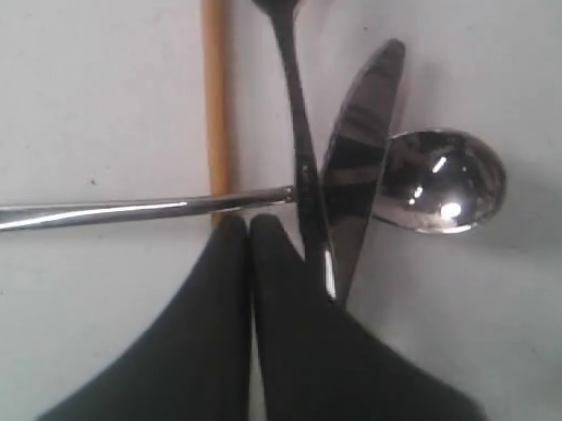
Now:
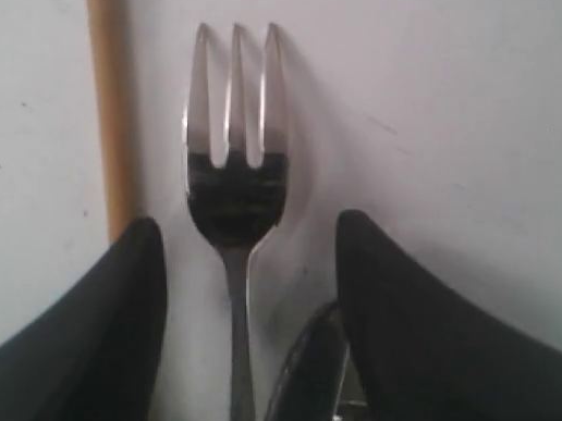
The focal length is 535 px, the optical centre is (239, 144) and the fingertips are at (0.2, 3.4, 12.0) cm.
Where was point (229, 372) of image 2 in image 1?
[292, 131]
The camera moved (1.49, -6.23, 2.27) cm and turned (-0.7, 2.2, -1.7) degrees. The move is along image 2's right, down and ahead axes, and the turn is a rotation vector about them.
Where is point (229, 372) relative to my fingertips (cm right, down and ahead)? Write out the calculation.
Same point in image 1: (292, 131)
Lens distortion: small
Without the rotation = (292, 131) rotated by (0.7, -2.2, 1.7) degrees = (272, 126)
Parallax in y = 126 - 372 = -246 px
Pixels from centre = 126 - 144 = -18 px
Depth = (focal length * move down - pixels from centre * move ahead) / parallax = (535 * (-6.23) - (-18) * 2.27) / (-246) = (-3333.05 - (-40.86)) / (-246) = -3292.19 / (-246) = 13.4 cm
Right of the camera = (x - centre x) * depth / focal length = (229 - 239) * 13.4 / 535 = -0.3 cm
Down from the camera = (y - centre y) * depth / focal length = (372 - 144) * 13.4 / 535 = 5.7 cm
Offset = (right, down, depth) - fingertips = (-0.3, 5.7, 13.4) - (0.2, 3.4, 12.0) = (-0.5, 2.3, 1.4) cm
Between the fingers? no
